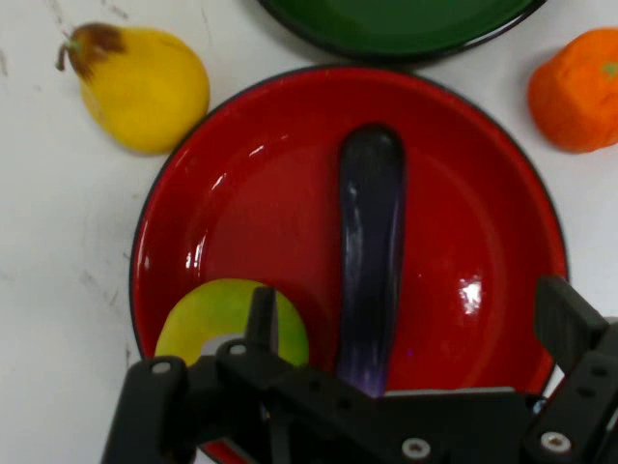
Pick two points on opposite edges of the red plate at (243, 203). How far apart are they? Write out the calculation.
Actual size ~ 22.4 cm
Opposite edges: (149, 197), (565, 253)
Size in the image = sqrt((565 - 149)**2 + (253 - 197)**2) = 420 px
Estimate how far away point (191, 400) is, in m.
0.127
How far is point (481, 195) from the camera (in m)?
0.328
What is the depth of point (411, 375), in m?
0.331
